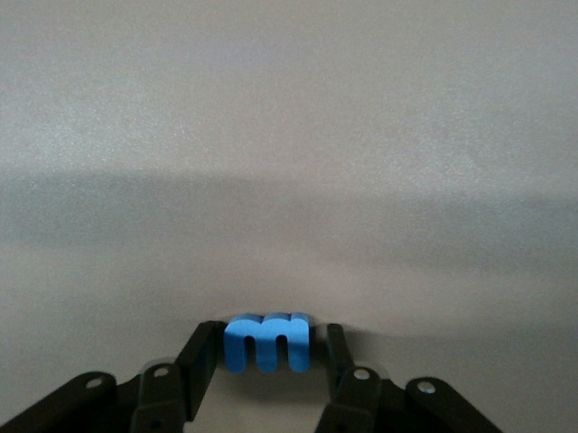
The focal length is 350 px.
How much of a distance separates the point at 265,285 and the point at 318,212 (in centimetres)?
3.9

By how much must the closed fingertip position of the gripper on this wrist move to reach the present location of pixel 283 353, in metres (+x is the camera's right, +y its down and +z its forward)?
(0.006, -0.003, -0.010)

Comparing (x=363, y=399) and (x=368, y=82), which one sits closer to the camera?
(x=363, y=399)

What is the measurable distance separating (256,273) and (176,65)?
93 millimetres

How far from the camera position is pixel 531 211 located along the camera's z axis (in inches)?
5.72

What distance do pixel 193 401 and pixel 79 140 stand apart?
11.5 cm

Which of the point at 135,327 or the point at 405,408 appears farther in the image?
the point at 135,327

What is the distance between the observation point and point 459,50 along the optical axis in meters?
0.139

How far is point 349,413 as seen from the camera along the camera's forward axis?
0.089 m

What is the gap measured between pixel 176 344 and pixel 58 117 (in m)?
0.110

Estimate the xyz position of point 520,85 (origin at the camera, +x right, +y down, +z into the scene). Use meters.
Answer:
(0.092, -0.055, 0.140)

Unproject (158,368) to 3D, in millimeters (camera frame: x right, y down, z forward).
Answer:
(-44, 49, 115)

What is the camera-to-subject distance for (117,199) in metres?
0.149

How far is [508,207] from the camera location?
0.145 metres

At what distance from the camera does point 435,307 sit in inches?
5.93

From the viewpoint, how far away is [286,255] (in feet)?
0.492

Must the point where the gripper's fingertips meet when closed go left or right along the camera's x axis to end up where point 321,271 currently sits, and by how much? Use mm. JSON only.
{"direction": "right", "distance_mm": 23}

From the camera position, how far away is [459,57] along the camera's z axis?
14.0cm

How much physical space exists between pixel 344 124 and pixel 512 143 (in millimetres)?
69

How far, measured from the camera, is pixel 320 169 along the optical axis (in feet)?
0.478

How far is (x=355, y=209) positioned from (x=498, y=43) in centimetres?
8.7

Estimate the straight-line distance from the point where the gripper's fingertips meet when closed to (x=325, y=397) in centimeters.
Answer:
3.2

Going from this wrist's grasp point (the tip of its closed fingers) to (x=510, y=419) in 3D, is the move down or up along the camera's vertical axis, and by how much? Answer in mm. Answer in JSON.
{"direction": "down", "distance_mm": 27}

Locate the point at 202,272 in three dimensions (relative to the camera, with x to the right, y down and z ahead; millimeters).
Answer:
(-39, 23, 152)
